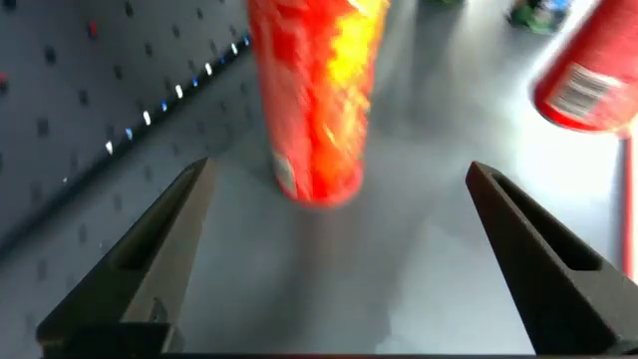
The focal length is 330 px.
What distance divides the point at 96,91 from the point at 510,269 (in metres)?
0.20

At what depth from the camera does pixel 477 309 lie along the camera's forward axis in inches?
7.62

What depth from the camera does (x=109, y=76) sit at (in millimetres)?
175

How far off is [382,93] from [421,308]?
198 mm

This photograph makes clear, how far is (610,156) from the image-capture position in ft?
0.85

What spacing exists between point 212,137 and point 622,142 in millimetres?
332

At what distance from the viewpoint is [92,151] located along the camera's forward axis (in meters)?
0.18

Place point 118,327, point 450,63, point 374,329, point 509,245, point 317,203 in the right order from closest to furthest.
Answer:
point 118,327, point 509,245, point 374,329, point 317,203, point 450,63

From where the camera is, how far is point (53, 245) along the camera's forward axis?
173 millimetres

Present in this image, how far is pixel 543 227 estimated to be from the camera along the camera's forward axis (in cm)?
9.2

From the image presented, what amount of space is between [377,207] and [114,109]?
0.569 feet

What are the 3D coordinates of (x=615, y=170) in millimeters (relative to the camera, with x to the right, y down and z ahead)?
(234, -12, 252)

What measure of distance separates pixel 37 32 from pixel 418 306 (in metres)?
0.23

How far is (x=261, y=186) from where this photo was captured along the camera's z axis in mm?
247

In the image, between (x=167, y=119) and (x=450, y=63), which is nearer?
(x=167, y=119)

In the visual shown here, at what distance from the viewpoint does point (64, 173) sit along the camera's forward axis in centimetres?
17.1

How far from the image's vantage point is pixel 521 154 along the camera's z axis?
0.26 meters

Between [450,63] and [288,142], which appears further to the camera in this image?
[450,63]

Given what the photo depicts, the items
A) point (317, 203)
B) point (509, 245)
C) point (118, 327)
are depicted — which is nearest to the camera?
point (118, 327)

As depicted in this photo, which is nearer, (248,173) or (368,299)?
(368,299)

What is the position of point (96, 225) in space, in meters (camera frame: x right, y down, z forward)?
(-0.124, 0.023, 0.189)

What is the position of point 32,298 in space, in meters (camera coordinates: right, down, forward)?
(-0.145, 0.058, 0.171)

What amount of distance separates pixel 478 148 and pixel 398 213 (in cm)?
9.7
